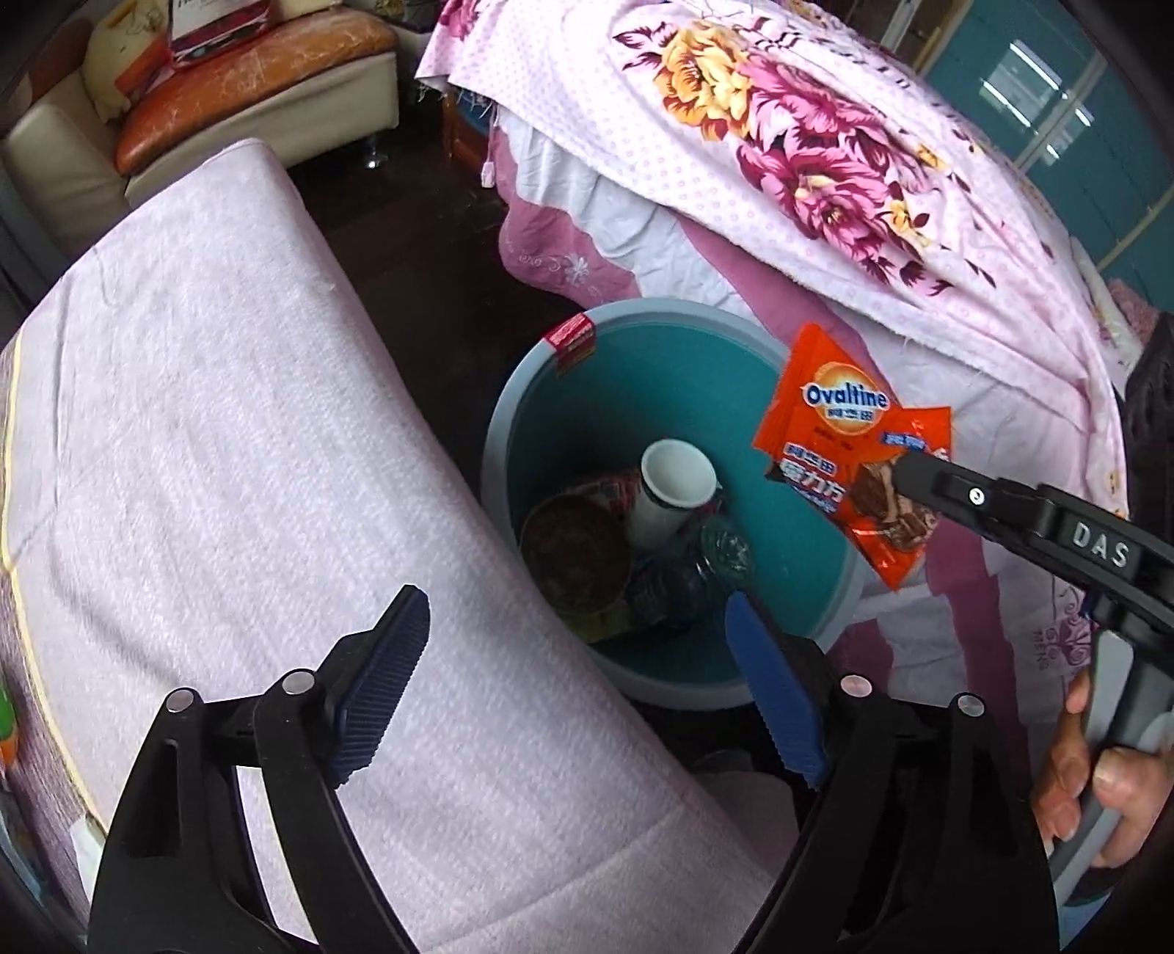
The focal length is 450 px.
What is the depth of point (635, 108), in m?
0.28
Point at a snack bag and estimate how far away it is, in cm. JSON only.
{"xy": [833, 432], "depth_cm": 14.9}
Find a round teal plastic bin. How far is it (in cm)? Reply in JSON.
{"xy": [690, 372], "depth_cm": 31.2}
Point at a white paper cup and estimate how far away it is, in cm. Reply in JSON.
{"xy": [679, 478], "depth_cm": 32.5}
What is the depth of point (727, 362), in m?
0.29
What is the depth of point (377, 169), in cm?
89.6
